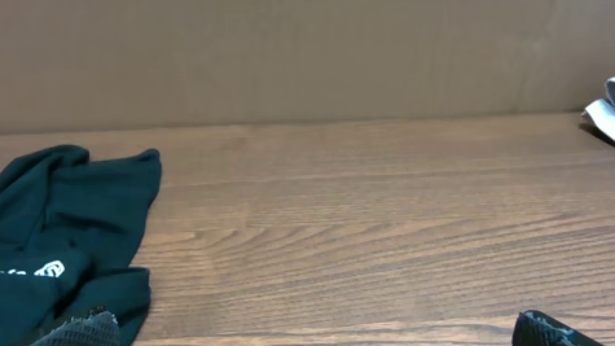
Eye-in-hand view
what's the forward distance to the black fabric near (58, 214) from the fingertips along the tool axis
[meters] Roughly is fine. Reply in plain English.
The forward distance from the fingertips along the approach axis to the black fabric near (58, 214) is 0.26m.

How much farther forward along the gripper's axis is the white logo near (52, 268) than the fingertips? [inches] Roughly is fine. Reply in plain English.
Ignoring sideways offset, the white logo near (52, 268) is ahead of the fingertips along the approach axis by 6in.

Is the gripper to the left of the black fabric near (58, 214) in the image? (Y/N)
N.

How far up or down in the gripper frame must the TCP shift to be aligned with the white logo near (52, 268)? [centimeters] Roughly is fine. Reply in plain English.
The TCP, moving up or down in the gripper's frame to center on the white logo near (52, 268), needs to go 11cm down.

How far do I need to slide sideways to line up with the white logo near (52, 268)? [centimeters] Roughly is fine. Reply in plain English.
I need to move sideways to line up with the white logo near (52, 268), and the move is 18cm left.

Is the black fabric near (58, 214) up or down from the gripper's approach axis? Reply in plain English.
For pointing at the black fabric near (58, 214), the required vertical shift in the end effector's frame is down.

